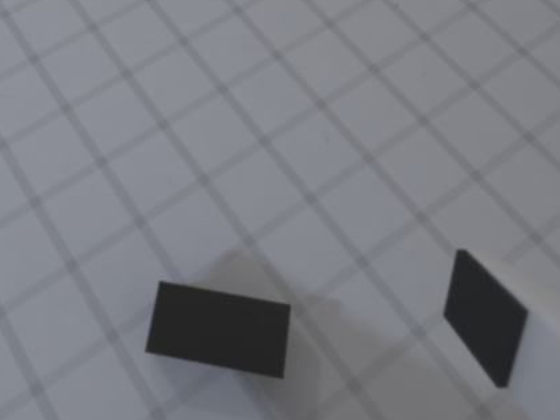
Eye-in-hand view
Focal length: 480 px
please estimate depth for the block seen at [219, 330]
Give it in cm.
around 14cm
Checking: how far is the spot at [77, 227] from my camera right now? Give it in cm.
around 16cm
For this image, determine the depth of the spot at [162, 412]. Give it in cm.
around 15cm
Does the spot at [257, 409] or the spot at [264, 53] sit farther from the camera?
the spot at [264, 53]
Identify the one closer to the camera: the spot at [356, 359] or the spot at [547, 131].
the spot at [356, 359]
What's the camera's distance to the spot at [29, 22]? Give it in cm.
around 18cm
Estimate the true distance between the spot at [547, 131] and the block seen at [219, 330]. Give it in cm.
around 15cm
